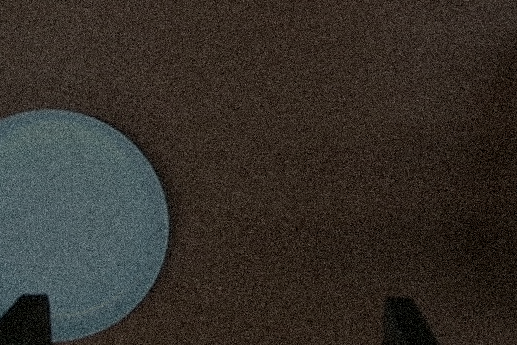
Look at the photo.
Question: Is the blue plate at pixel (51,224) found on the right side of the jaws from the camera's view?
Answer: no

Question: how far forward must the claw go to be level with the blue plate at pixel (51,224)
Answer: approximately 29.2 cm

